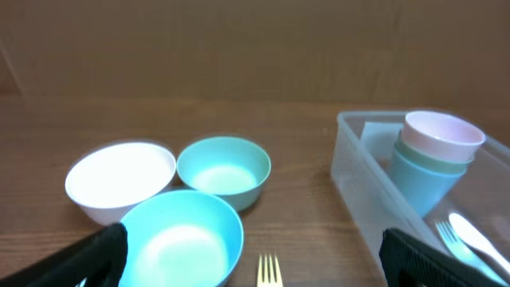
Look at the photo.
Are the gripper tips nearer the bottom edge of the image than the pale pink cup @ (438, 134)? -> Yes.
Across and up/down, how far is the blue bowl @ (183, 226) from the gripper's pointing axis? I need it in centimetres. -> 8.0 cm to the left; 13.7 cm down.
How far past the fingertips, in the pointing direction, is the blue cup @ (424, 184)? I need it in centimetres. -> About 16.7 cm.
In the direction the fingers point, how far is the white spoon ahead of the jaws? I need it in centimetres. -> About 16.8 cm.
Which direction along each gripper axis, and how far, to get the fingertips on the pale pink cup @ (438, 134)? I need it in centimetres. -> 19.3 cm to the right; 3.7 cm down; 17.8 cm forward.
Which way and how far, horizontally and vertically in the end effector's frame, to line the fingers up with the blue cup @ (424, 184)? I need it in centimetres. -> 18.8 cm to the right; 9.4 cm down.
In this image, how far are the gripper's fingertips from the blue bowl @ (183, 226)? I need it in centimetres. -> About 21.7 cm.
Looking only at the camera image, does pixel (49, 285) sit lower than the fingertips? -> Yes.
